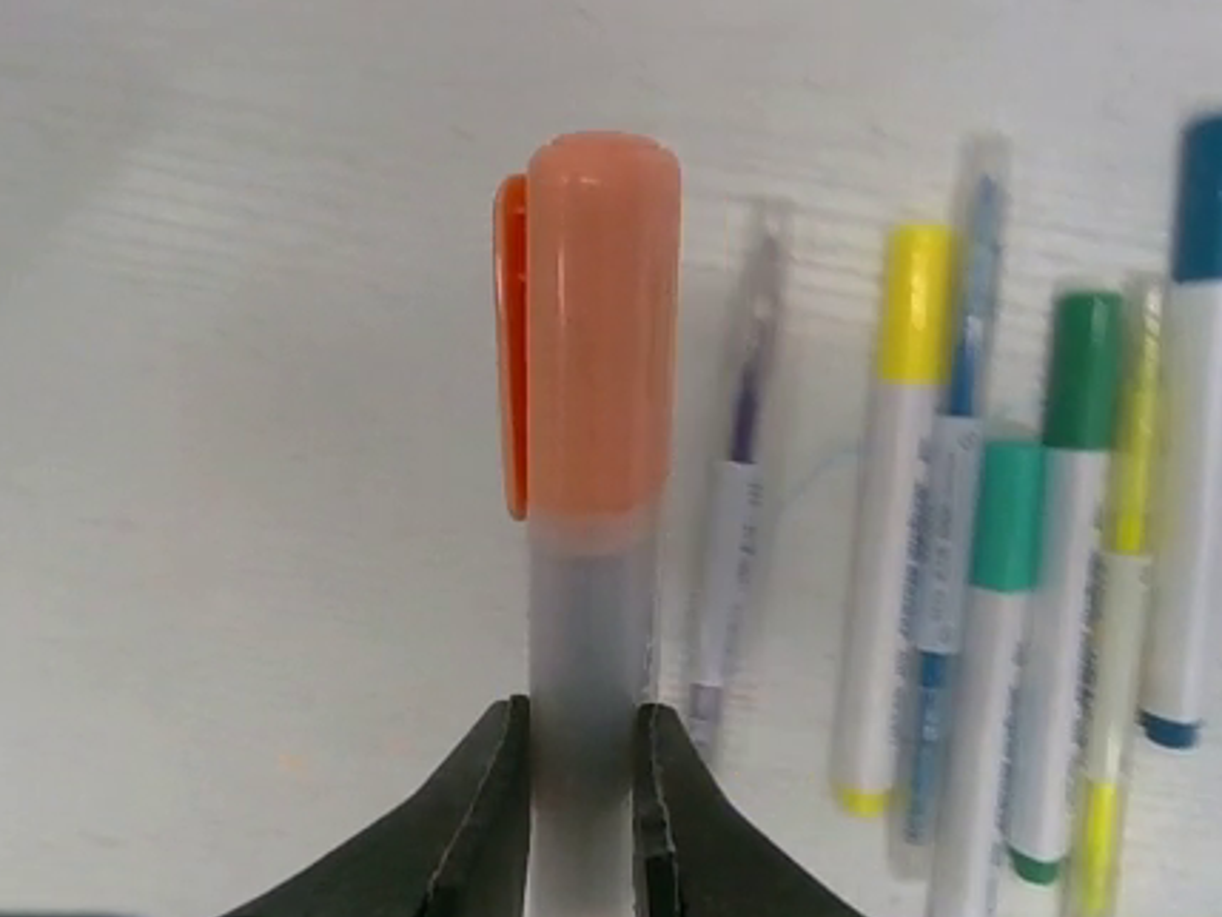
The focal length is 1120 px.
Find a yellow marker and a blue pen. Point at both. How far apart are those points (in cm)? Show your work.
Yellow marker: pixel (1135, 439), depth ~ 22.0 cm
Blue pen: pixel (952, 488), depth ~ 22.9 cm
Gap in the image plane ~ 3.5 cm
Depth gap = 22.9 - 22.0 = 0.9 cm
Straight-line distance = sqrt(gap in the image plane**2 + depth gap**2) = sqrt(3.5**2 + 0.9**2) = 3.6 cm
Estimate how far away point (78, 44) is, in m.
0.24
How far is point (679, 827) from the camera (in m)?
0.10
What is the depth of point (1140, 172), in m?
0.21
